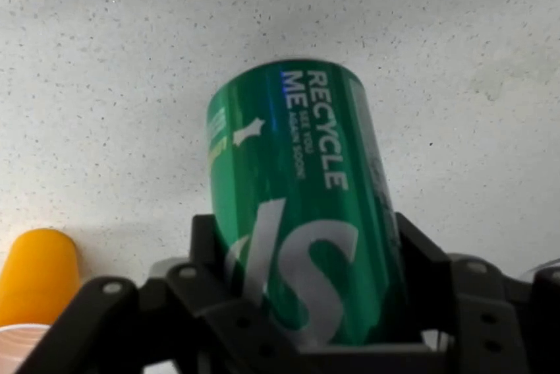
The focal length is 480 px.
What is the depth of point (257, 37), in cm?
35.6
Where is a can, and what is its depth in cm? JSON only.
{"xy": [297, 146], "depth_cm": 13.8}
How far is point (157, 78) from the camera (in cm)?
36.1
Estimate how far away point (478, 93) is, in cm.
41.8
